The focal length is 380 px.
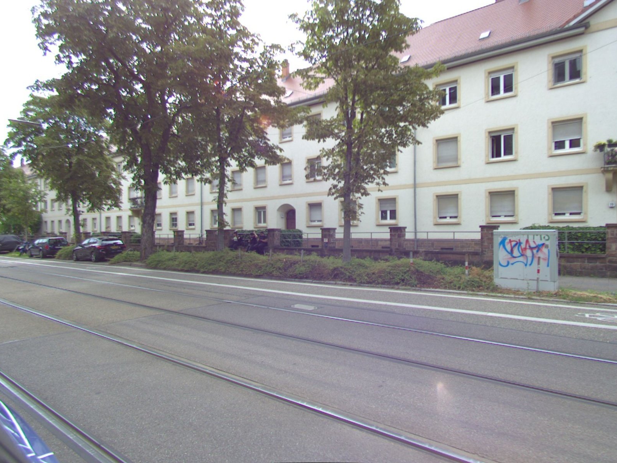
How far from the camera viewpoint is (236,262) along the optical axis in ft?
49.6

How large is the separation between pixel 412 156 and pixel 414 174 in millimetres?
1030

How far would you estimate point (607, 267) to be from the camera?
37.3 ft

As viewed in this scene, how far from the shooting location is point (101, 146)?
1039 inches

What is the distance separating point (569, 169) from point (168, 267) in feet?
60.6

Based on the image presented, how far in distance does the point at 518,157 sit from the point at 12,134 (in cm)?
3155

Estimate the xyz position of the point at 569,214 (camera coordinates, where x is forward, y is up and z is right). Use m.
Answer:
(17.13, 0.74, 11.86)

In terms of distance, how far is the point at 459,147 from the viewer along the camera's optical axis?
19995 millimetres

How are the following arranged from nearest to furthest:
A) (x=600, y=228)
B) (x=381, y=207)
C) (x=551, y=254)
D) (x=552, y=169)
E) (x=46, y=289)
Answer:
(x=551, y=254) < (x=46, y=289) < (x=600, y=228) < (x=552, y=169) < (x=381, y=207)

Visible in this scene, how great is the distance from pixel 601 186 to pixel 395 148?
32.7 feet

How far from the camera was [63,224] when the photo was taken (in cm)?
5391

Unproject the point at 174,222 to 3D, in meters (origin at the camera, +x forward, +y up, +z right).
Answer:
(37.08, 0.81, -12.72)

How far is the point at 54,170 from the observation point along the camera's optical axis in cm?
2681

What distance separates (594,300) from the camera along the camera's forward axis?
8177 mm

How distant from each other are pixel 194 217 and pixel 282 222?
10249 mm

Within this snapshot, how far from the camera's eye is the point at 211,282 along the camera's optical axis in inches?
501

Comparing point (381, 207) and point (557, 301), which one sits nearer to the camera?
point (557, 301)

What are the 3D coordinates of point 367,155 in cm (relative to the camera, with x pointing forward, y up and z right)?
(1194, 229, 186)

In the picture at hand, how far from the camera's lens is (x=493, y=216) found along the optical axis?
19.2m

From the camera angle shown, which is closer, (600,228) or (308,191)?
(600,228)

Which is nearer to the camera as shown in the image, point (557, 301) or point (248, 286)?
point (557, 301)

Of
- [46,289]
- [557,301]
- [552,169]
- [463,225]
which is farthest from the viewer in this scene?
[463,225]

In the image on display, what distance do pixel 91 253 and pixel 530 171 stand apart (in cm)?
2418
